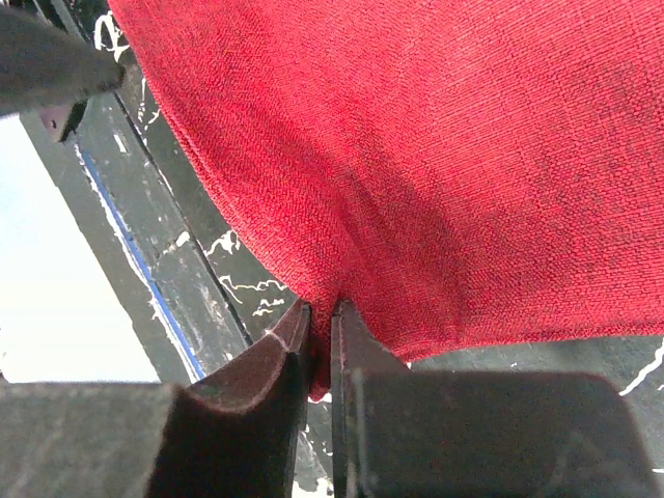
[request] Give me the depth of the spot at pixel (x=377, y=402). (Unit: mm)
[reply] 35 millimeters
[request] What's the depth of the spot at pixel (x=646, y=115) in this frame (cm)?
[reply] 11.0 centimeters
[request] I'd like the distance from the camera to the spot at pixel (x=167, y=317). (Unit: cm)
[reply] 30.6 centimeters
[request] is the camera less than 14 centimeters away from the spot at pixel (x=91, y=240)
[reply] no
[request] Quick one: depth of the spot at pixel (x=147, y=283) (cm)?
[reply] 30.8 centimeters
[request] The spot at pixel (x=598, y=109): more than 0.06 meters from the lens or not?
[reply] yes
